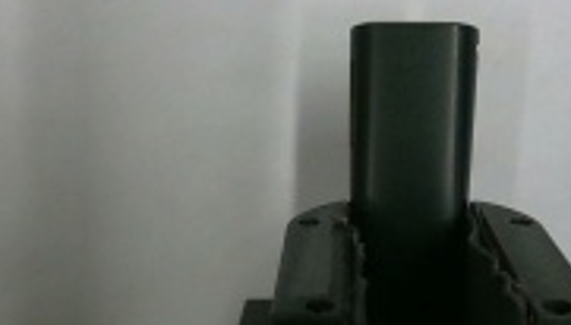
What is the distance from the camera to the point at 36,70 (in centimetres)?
13.8

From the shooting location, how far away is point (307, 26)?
132 mm

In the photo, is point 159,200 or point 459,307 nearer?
point 459,307

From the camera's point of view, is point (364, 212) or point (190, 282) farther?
point (190, 282)

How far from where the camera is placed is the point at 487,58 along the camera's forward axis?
12.8cm

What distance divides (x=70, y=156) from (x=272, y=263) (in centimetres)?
4.4

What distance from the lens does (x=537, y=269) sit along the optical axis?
7.7cm

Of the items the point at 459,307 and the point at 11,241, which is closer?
the point at 459,307

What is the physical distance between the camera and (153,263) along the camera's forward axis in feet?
0.444

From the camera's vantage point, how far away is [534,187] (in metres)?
0.127

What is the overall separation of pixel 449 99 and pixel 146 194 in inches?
2.75

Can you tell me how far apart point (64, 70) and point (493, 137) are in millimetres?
83

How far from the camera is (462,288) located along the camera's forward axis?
0.089 meters

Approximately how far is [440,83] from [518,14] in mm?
51

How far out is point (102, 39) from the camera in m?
0.137

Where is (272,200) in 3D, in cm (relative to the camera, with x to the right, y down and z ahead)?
(-0.2, 0.8, 13.3)

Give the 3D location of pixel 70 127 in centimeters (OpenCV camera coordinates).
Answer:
(-4.1, -0.6, 13.7)

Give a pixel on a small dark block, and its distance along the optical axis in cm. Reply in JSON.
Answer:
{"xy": [411, 130], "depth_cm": 8.7}
